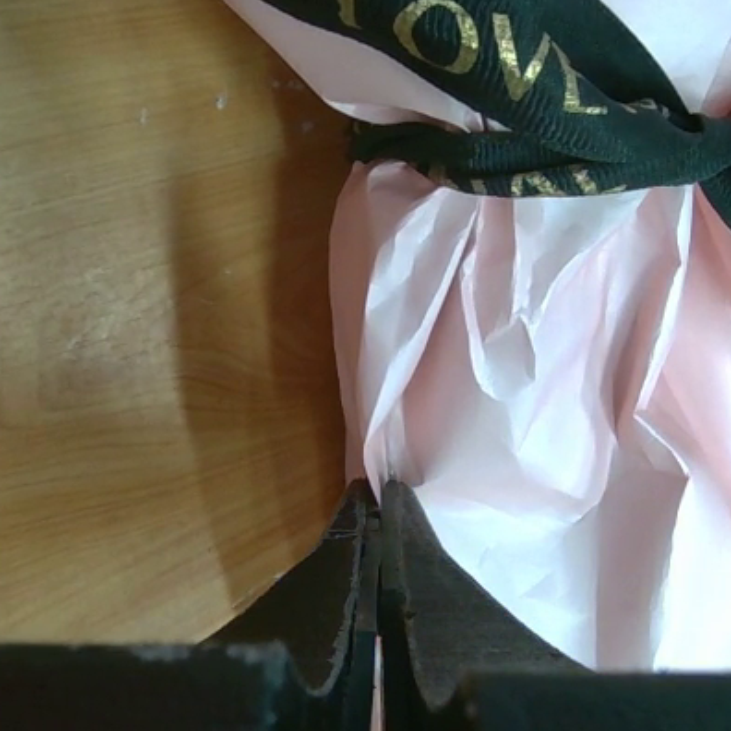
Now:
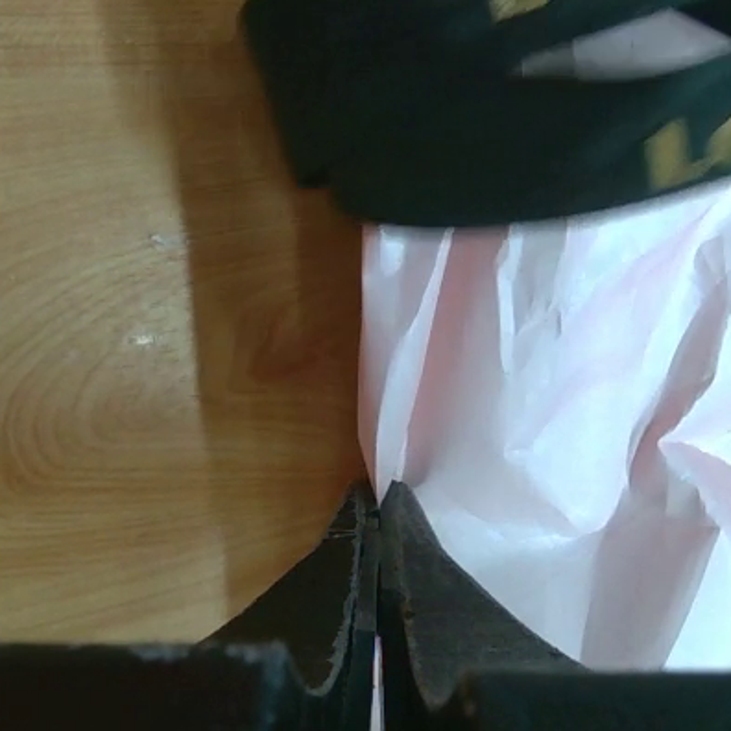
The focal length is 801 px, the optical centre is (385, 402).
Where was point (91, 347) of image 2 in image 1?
out of view
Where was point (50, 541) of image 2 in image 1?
out of view
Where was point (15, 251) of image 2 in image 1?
out of view
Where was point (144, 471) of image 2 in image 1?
out of view
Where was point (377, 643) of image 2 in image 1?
on the gripper
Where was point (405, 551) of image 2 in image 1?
on the gripper
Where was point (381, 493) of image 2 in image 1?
on the gripper
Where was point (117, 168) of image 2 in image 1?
out of view
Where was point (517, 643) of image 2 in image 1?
on the gripper
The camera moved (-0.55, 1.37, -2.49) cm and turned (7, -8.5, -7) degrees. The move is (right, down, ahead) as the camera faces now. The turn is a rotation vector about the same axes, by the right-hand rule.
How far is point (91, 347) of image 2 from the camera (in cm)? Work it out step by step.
Match in image 1: out of view, so can't triangulate
Depth ≈ 14.1 cm
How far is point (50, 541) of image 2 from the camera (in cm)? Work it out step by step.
Match in image 1: out of view, so can't triangulate
Depth ≈ 14.3 cm
